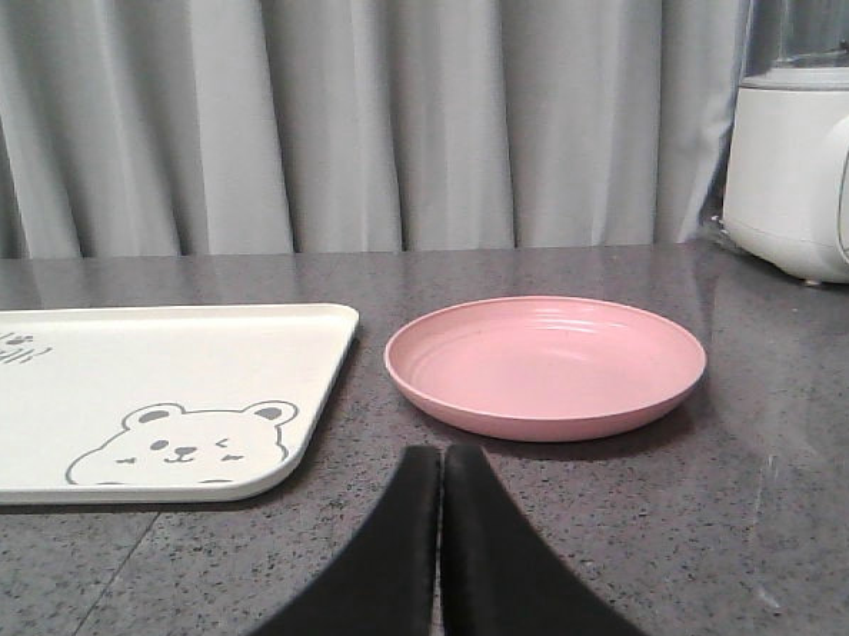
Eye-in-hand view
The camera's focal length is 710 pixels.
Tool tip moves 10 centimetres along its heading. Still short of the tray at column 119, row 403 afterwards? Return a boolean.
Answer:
true
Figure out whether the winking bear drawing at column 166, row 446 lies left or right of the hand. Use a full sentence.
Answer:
Horizontally, the winking bear drawing at column 166, row 446 is offset from the gripper to the left.
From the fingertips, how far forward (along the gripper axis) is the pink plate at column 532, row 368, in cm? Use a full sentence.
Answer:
The fingertips would draw level with the pink plate at column 532, row 368 after a forward move of 32.9 centimetres.
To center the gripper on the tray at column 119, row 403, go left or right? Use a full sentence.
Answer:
Relative to my fingers, the tray at column 119, row 403 is on my left.
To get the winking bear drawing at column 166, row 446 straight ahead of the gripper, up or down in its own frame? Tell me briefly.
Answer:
Move the gripper down.
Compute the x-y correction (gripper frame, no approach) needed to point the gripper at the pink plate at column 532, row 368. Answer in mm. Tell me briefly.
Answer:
The gripper should go 63 millimetres right and 129 millimetres down.
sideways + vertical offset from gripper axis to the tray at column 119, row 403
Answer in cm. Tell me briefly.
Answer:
Shift 20.4 centimetres left and 14.1 centimetres down.
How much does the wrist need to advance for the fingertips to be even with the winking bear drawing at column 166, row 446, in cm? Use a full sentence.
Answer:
The winking bear drawing at column 166, row 446 lies ahead of the gripper tips, along the gripper axis, by 24.6 centimetres.
